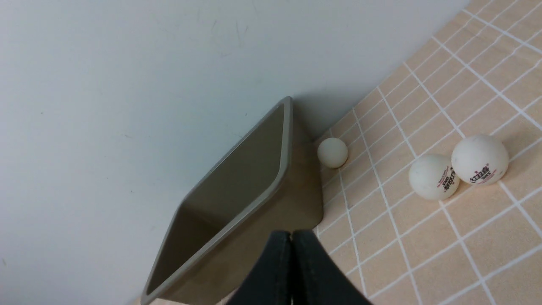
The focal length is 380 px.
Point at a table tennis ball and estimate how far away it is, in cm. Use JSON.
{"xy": [480, 153], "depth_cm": 28.5}
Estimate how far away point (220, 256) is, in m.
0.476
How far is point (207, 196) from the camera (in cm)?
67.8
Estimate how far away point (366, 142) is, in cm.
49.3
